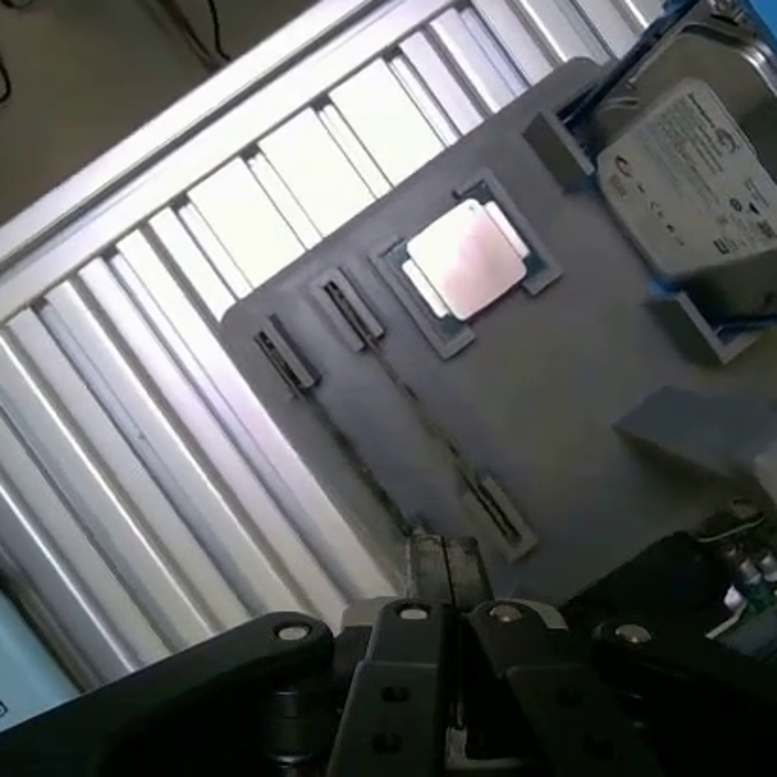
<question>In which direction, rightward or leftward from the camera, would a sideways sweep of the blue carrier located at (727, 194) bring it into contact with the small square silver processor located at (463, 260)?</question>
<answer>Leftward.</answer>
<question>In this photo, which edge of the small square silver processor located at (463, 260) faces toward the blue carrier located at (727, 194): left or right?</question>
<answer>Right.</answer>
